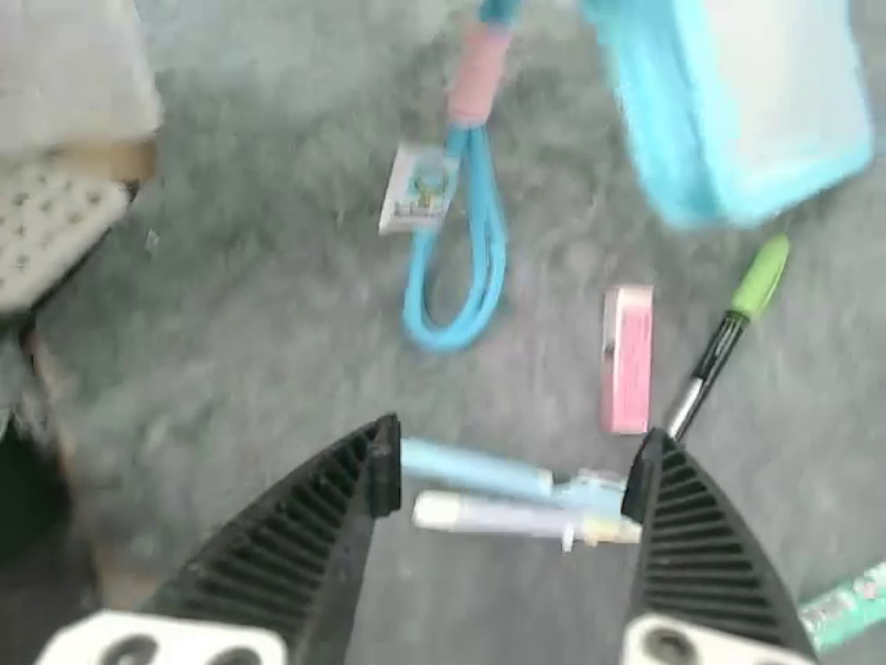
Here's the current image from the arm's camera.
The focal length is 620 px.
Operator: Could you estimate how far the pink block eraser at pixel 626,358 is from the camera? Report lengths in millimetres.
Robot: 263 mm
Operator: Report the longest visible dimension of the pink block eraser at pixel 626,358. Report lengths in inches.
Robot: 2.5 in
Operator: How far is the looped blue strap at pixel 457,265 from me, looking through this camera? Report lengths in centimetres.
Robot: 26.1 cm
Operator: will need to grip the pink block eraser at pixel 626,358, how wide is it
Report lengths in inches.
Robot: 0.8 in
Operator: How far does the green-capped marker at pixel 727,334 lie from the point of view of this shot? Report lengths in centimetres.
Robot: 28.5 cm
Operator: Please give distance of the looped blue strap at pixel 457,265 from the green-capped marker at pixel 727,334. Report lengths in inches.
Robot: 5.1 in
